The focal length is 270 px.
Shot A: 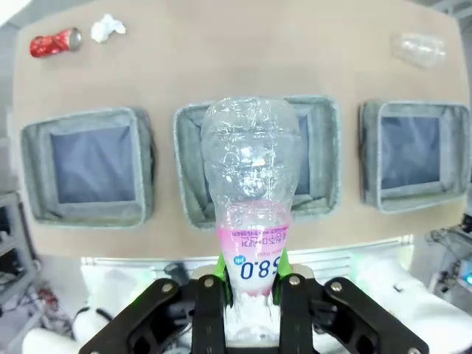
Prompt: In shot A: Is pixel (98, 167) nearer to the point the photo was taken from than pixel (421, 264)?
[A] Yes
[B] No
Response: A

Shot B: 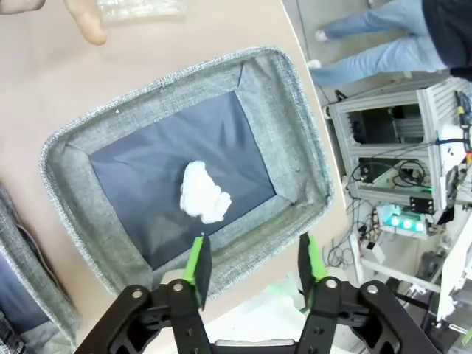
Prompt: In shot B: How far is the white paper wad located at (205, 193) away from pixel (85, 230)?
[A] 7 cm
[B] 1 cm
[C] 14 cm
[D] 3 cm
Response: C

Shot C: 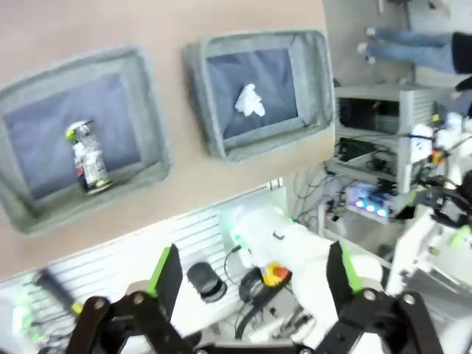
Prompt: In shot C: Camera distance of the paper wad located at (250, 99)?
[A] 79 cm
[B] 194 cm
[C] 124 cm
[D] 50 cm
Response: D

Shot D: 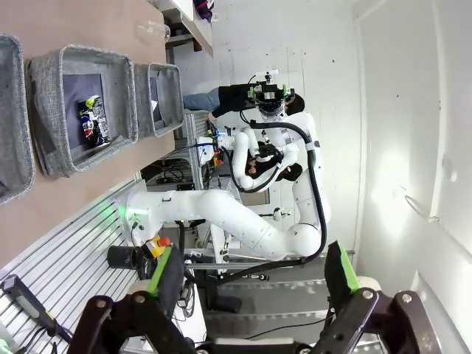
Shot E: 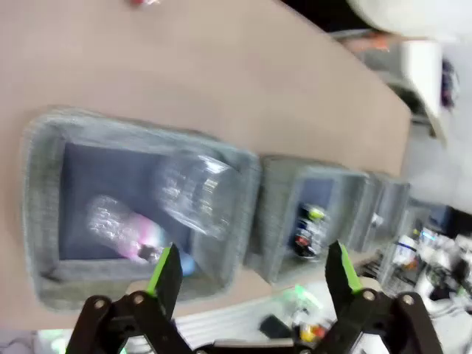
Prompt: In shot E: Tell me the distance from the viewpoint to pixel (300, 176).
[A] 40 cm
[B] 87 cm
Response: A

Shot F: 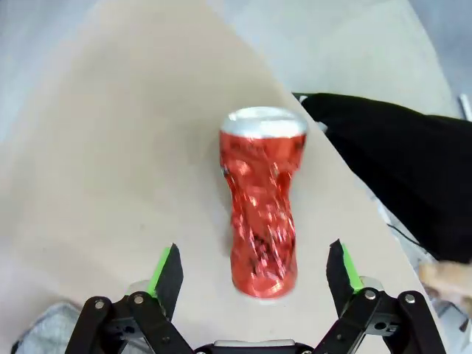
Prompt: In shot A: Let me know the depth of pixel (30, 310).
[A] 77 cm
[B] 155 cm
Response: B

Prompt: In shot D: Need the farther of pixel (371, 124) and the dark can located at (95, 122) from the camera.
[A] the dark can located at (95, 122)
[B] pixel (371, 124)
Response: B

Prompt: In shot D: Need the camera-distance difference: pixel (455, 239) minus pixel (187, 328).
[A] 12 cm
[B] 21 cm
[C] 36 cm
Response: C

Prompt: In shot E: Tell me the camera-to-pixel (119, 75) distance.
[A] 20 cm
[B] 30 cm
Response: B

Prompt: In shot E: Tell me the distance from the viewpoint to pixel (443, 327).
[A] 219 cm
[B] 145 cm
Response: A

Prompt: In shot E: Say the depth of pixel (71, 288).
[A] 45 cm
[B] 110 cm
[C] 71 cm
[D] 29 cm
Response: D

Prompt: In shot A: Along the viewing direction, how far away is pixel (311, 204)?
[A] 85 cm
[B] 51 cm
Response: B

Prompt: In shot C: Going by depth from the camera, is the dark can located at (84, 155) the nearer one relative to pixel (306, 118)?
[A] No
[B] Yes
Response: B

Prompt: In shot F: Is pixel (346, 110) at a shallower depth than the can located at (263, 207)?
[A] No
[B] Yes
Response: A

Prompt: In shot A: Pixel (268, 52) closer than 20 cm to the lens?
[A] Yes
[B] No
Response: B

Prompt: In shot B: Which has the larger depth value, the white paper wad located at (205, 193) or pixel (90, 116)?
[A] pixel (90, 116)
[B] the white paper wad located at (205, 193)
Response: B

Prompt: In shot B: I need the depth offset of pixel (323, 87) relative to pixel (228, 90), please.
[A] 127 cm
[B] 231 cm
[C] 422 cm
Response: A

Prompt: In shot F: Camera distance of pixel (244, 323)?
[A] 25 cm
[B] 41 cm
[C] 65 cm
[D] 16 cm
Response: A

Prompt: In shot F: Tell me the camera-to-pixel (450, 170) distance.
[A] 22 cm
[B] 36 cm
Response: B

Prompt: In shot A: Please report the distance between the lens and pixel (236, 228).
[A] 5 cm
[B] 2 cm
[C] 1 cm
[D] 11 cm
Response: D

